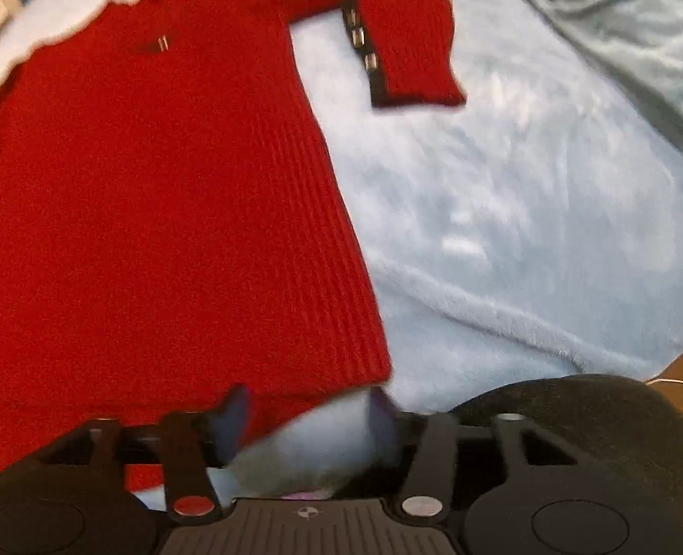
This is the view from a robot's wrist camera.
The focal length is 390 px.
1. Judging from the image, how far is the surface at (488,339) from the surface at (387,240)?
About 0.083 m
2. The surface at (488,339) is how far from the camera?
About 0.203 m
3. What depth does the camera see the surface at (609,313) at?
About 0.205 m
